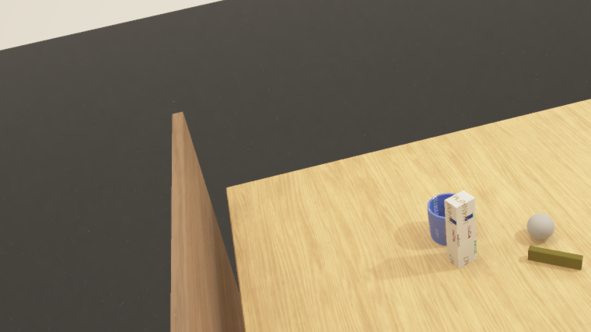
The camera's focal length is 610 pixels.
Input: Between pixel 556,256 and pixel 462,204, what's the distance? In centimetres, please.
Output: 16.2
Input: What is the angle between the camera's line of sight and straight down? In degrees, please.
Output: 58
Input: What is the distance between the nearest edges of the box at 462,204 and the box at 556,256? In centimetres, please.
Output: 7.3
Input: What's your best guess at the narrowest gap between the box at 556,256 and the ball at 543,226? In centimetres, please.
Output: 2.7
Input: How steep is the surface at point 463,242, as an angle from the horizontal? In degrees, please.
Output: 90
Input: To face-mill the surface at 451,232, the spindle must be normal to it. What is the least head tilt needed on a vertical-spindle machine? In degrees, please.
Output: 90
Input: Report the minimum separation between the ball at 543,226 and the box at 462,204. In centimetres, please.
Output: 9.0
